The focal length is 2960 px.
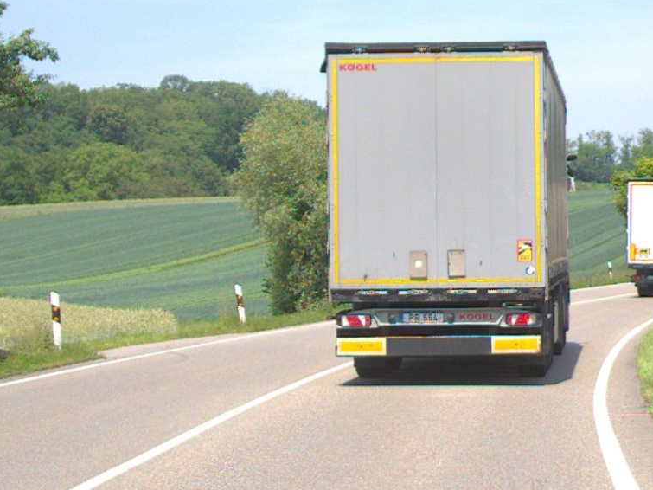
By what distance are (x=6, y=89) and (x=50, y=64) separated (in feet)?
4.08

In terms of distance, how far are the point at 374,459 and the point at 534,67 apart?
38.4 feet

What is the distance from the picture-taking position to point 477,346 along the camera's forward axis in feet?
110

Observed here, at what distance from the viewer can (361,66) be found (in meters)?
33.5

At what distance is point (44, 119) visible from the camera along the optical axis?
209 ft

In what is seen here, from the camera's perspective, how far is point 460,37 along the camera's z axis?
33313 millimetres

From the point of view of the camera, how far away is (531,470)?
21.1 metres

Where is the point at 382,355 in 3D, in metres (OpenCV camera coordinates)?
(0.64, 1.25, 33.72)

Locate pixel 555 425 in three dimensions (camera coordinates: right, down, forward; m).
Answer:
(2.03, 1.60, 26.28)

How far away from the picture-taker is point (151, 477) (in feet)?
67.7

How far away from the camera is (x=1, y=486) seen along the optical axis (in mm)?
19911

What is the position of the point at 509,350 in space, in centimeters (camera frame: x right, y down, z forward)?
(207, 118, 3339)

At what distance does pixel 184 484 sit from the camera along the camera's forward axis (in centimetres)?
1985

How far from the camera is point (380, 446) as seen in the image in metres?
23.8
